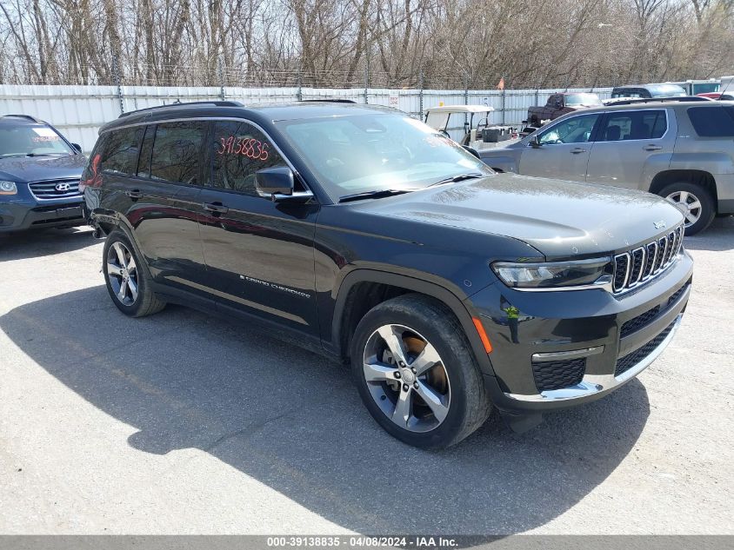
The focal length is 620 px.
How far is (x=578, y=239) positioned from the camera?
294 cm

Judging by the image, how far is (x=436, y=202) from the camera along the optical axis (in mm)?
3578

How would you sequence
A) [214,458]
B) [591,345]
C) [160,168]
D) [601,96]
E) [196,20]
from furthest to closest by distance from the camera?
[601,96]
[196,20]
[160,168]
[214,458]
[591,345]

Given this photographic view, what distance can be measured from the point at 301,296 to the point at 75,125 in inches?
479

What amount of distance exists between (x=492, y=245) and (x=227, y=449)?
1.85 meters

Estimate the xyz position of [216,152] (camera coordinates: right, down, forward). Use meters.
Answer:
(-1.08, -0.88, 4.44)

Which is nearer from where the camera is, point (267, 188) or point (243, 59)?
point (267, 188)

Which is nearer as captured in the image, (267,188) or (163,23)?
(267,188)

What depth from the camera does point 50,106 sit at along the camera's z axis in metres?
13.4

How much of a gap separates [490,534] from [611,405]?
56.1 inches

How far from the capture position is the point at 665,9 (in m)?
43.5

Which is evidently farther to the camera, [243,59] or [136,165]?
[243,59]

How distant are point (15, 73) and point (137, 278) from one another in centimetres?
1806

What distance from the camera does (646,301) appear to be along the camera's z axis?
10.1ft

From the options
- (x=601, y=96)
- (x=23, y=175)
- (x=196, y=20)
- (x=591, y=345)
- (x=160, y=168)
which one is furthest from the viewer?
(x=601, y=96)

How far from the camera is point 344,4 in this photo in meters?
27.8

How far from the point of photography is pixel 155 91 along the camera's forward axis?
14910mm

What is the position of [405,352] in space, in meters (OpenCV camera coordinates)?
(0.21, 0.41, 3.33)

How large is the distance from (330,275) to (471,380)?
1041 millimetres

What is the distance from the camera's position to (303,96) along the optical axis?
17577mm

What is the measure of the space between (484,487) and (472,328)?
0.79 m

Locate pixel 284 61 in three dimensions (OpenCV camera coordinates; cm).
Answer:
(-360, -936, 2717)

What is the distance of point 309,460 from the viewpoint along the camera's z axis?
132 inches
